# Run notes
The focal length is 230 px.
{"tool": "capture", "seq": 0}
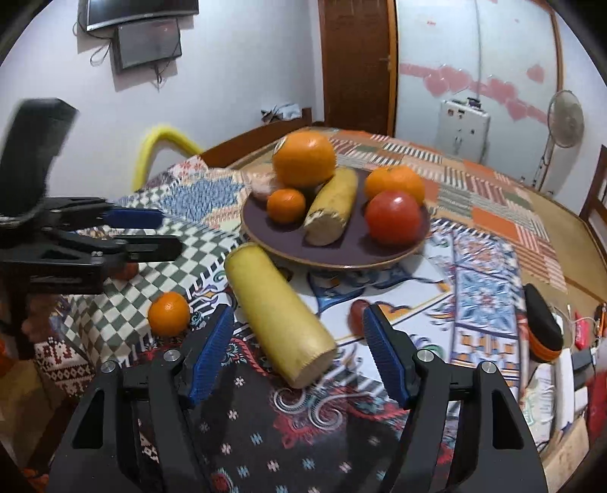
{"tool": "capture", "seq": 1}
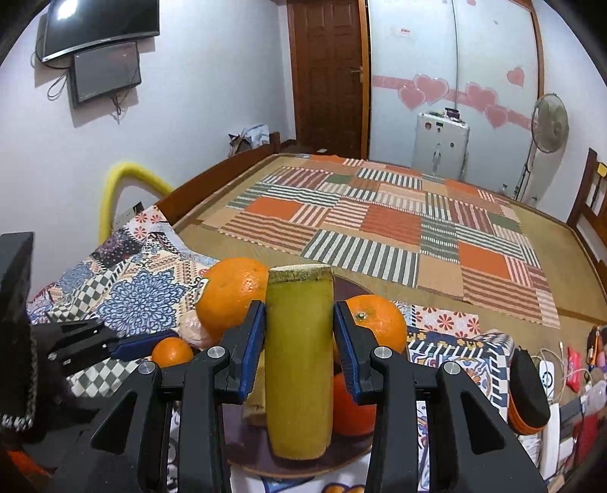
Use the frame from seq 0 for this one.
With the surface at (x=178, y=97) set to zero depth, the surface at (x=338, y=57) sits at 0.87 m.
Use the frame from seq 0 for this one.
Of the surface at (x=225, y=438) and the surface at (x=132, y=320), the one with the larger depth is the surface at (x=132, y=320).
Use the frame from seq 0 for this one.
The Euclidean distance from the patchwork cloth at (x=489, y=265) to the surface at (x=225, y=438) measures 0.27 m.
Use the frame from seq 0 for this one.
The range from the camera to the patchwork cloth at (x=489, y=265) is 0.18 m.
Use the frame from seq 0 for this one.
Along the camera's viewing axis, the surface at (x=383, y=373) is 0.08 m out.
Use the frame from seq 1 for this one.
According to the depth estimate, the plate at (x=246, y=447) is 0.12 m from the camera.
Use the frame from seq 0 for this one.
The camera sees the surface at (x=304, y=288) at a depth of 0.18 m.
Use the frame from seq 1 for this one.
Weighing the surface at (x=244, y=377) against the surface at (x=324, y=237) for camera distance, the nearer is the surface at (x=244, y=377).
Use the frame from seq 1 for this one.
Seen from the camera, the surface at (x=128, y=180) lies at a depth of 1.00 m.
